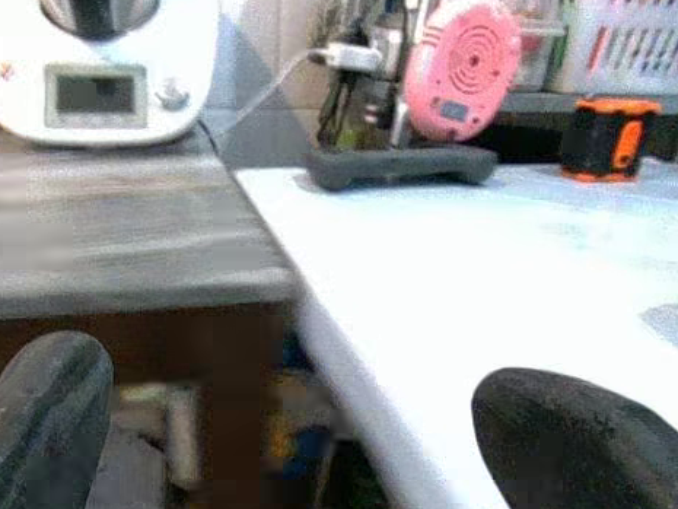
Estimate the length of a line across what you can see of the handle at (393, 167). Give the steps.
True size ≈ 21.4 cm
Edges: (308, 170), (496, 164)
Size in the image = sqrt((496 - 308)^2 + (170 - 164)^2) = 188 px
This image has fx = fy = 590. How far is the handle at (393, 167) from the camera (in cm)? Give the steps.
Depth = focal length * true size / size in the image = 590 * 21.4 / 188 = 67.2 cm
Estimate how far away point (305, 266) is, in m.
0.43
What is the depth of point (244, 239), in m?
0.47
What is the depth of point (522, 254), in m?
0.46
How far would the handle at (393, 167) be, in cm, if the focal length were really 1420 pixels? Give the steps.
Depth = focal length * true size / size in the image = 1420 * 21.4 / 188 = 161.6 cm
